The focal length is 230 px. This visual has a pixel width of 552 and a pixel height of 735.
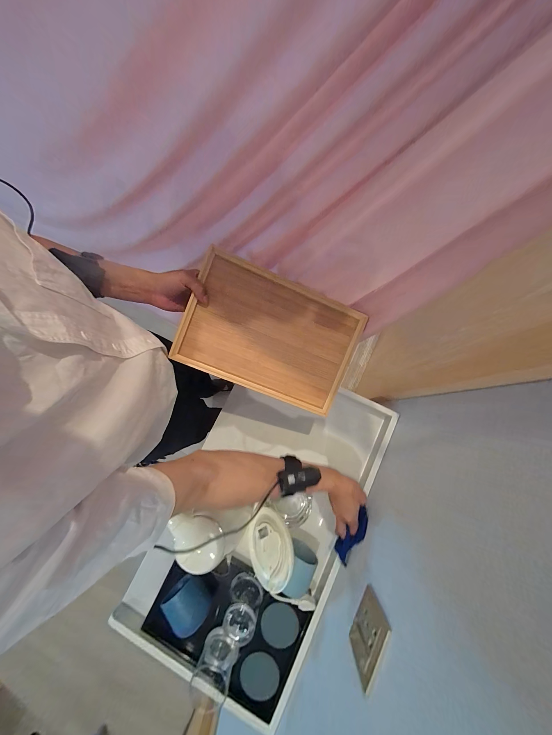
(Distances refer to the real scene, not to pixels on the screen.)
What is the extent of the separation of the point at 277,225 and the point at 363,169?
0.517ft

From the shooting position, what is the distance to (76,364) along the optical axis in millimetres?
231

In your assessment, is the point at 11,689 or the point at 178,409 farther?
the point at 11,689

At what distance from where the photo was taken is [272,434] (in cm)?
64.2

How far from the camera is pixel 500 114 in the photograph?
171 millimetres

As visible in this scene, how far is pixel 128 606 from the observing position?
1.898ft

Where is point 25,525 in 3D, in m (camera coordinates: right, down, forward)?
(-0.170, 0.107, 0.159)

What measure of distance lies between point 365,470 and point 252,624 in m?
0.403

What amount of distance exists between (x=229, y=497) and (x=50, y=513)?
0.766 ft

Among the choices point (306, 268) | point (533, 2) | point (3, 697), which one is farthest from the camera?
point (3, 697)

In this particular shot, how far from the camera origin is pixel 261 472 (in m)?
0.397

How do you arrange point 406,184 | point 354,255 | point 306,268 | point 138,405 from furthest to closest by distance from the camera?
point 306,268 → point 354,255 → point 138,405 → point 406,184

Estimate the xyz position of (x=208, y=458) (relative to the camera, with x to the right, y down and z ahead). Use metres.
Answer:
(-0.107, 0.143, 0.369)

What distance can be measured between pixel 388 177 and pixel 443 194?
0.055m

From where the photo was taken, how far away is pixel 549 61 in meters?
0.143

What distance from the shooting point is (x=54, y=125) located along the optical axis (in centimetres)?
95.4

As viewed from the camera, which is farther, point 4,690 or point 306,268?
point 4,690

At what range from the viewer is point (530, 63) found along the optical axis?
0.146 metres

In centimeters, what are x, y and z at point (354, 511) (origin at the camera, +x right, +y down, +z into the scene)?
(15.5, 28.4, 46.4)

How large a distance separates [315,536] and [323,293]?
23.15 inches

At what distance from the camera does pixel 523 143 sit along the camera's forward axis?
17.9 centimetres

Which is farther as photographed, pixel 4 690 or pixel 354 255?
pixel 4 690
